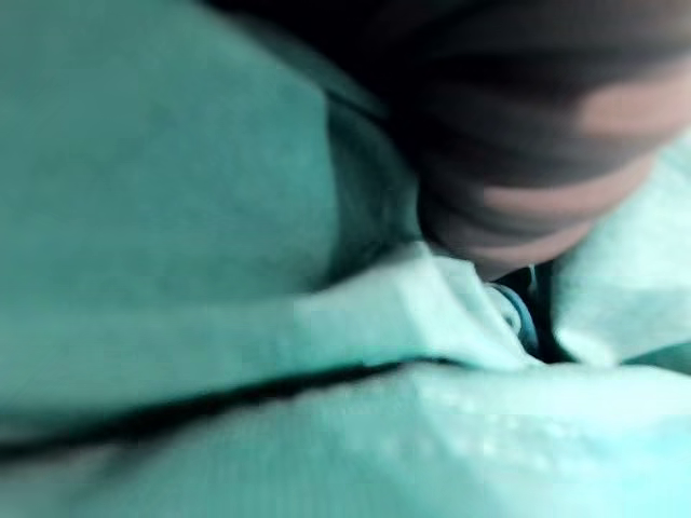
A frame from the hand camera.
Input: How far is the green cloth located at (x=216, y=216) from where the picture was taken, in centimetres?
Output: 5.2
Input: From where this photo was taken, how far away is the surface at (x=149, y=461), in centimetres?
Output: 4.3
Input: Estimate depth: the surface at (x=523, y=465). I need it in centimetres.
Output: 6.5
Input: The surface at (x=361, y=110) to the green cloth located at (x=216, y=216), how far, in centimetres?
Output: 3.5
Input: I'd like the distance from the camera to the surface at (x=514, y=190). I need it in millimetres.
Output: 73
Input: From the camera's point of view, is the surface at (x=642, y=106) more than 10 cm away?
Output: Nope.
